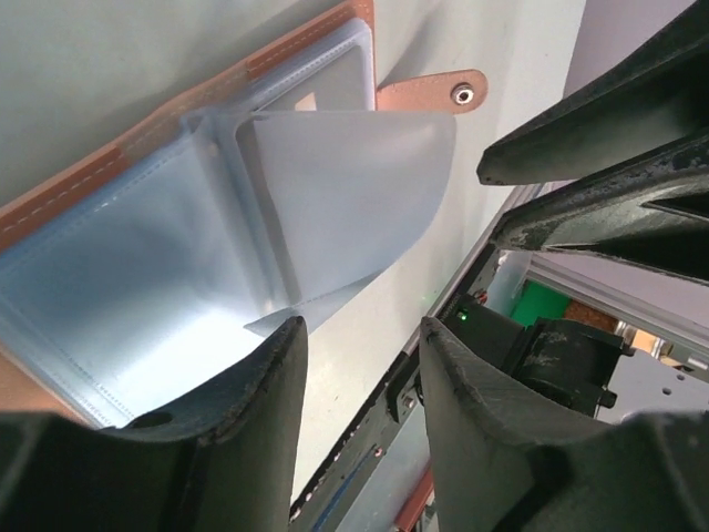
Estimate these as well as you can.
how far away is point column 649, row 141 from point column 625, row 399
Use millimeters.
It's about 281 mm.
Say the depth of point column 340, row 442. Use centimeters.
Close to 35.3 cm.
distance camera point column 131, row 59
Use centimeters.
That's 10.7 cm.
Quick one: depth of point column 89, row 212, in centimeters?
It's roughly 10.4 cm from the lens.
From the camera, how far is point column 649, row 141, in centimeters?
That's 12.9 cm.
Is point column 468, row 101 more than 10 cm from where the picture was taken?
Yes
